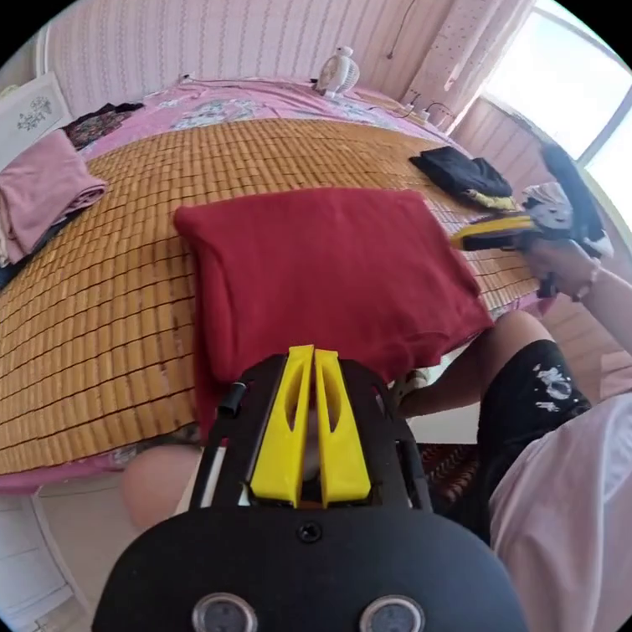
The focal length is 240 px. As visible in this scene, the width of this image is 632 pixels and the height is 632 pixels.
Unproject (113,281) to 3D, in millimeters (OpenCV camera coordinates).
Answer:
(-299, -61, 275)

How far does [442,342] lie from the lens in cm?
32.3

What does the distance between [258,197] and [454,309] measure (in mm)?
357

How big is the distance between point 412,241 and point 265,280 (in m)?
0.260

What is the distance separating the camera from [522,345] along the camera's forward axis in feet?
1.131

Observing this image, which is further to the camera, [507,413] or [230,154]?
[230,154]

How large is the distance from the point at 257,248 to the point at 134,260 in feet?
0.652

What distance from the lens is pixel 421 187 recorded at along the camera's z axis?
57.0 centimetres

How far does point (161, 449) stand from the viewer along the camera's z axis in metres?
0.207

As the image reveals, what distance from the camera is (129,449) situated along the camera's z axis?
0.199m

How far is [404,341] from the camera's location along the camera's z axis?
303mm

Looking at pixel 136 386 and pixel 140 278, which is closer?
pixel 136 386

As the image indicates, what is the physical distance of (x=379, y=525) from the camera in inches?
1.59

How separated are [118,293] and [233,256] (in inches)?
7.21

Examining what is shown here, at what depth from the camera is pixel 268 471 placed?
0.059m

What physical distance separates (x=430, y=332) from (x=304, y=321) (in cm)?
18.5

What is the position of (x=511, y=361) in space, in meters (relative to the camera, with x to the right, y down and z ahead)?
(0.361, 0.072, 0.342)

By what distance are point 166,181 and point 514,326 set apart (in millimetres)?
785

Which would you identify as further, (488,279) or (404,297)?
(488,279)

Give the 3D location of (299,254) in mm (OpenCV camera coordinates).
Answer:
(-22, -83, 311)

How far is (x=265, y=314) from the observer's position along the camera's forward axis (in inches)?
10.49

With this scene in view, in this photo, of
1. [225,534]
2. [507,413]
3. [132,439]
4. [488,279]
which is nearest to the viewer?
[225,534]

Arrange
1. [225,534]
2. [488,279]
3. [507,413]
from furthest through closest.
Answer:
[488,279]
[507,413]
[225,534]
